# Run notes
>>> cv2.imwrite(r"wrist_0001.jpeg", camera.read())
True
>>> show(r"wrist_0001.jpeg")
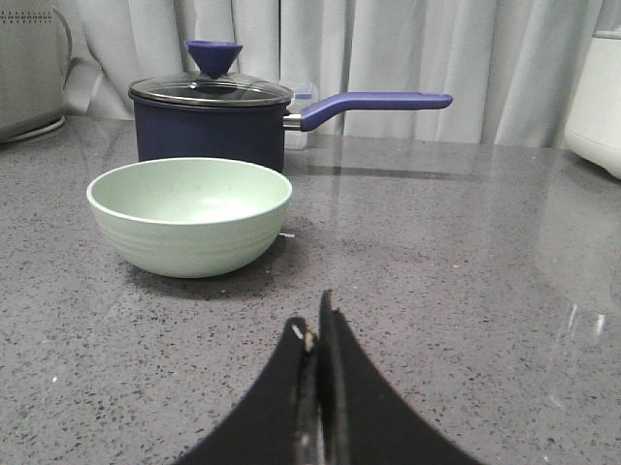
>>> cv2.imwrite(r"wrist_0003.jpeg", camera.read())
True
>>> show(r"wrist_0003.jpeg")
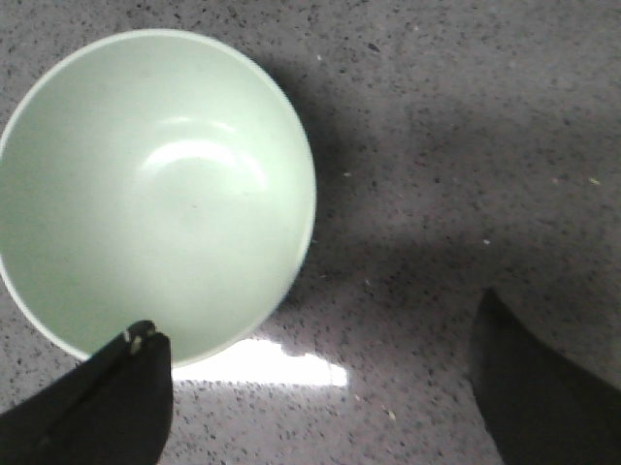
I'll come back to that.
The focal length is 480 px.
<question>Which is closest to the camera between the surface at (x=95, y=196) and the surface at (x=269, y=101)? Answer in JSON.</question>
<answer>{"result": "surface at (x=269, y=101)"}</answer>
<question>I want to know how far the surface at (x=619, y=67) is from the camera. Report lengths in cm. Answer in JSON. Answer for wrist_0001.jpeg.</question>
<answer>{"result_cm": 55.2}</answer>
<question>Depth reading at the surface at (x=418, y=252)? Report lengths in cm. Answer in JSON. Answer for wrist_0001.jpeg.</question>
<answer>{"result_cm": 37.6}</answer>
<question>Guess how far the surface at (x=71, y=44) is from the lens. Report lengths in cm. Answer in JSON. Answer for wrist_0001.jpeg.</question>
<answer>{"result_cm": 71.3}</answer>
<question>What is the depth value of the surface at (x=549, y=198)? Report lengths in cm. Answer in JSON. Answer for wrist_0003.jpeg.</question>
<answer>{"result_cm": 22.8}</answer>
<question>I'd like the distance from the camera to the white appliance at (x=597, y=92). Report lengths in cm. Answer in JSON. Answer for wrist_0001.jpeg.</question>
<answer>{"result_cm": 58.7}</answer>
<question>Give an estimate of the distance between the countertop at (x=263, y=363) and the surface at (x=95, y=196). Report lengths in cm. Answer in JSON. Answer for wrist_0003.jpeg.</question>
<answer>{"result_cm": 11.8}</answer>
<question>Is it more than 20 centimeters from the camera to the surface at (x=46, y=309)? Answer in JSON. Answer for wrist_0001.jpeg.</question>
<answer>{"result": true}</answer>
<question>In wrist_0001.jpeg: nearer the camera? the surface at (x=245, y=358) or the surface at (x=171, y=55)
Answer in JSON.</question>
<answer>{"result": "surface at (x=245, y=358)"}</answer>
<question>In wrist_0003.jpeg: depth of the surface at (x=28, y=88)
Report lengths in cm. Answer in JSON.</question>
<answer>{"result_cm": 26.5}</answer>
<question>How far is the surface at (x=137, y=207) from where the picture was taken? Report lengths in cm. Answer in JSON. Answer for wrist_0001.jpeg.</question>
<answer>{"result_cm": 35.8}</answer>
